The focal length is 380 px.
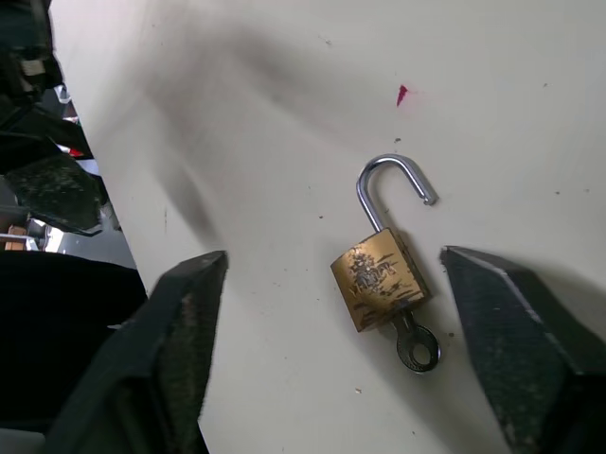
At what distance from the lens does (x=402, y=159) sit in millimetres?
113

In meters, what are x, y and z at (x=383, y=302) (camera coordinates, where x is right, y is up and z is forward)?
(0.024, -0.021, 0.104)

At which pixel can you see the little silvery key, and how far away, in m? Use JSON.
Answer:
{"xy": [417, 348], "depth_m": 0.104}

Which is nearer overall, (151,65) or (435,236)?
(435,236)

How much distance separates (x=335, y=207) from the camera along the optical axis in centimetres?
12.9

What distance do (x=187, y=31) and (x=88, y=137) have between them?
5.78 inches

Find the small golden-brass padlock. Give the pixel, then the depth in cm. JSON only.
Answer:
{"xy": [379, 280], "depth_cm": 10.6}

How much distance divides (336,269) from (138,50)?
23.2 centimetres

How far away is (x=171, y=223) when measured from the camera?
0.196 meters

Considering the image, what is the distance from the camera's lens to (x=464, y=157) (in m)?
0.103

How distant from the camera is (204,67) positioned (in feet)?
0.644

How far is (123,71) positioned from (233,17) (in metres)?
0.129

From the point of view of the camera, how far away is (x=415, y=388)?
0.104 m

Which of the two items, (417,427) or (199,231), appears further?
(199,231)

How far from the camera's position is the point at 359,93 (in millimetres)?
129

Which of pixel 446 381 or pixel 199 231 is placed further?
pixel 199 231

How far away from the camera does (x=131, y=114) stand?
0.252 metres

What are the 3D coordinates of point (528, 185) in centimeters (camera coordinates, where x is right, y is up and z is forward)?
(5.8, 1.0, 9.3)

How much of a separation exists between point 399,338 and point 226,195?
0.099m
